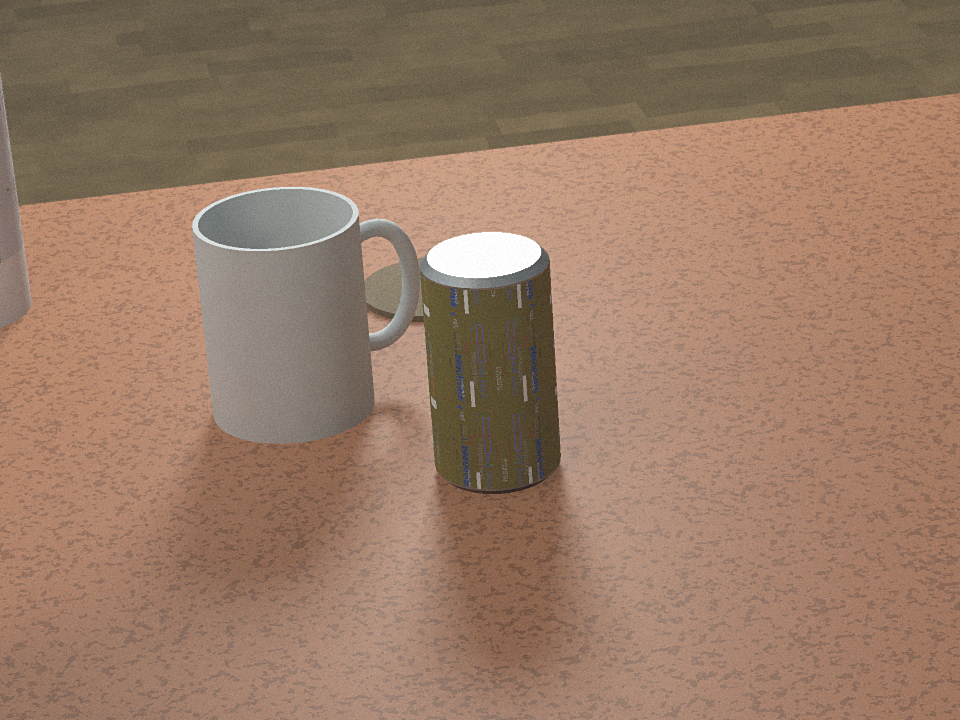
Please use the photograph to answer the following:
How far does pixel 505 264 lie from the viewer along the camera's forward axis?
150.2 cm

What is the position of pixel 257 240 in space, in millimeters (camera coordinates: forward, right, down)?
(1649, -123, -66)

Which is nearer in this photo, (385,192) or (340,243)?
(340,243)

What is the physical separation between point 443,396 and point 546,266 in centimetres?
8.6

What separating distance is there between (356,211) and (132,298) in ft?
0.809

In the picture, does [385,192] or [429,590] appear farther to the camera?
[385,192]

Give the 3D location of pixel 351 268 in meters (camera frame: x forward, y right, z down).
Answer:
(1.592, -0.068, -0.049)

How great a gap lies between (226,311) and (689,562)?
0.295 m

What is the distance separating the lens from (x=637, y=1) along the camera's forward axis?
13.988ft

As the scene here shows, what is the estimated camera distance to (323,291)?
1579 mm

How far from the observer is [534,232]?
72.94 inches

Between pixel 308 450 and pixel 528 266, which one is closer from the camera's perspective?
pixel 528 266

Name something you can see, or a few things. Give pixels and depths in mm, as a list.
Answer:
- mug [292,311]: 1576 mm

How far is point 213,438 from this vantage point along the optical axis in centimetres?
162.0

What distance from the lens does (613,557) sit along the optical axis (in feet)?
4.831

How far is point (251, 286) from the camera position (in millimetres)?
1571

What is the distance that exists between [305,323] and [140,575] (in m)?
0.176

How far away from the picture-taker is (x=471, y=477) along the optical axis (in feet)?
5.037
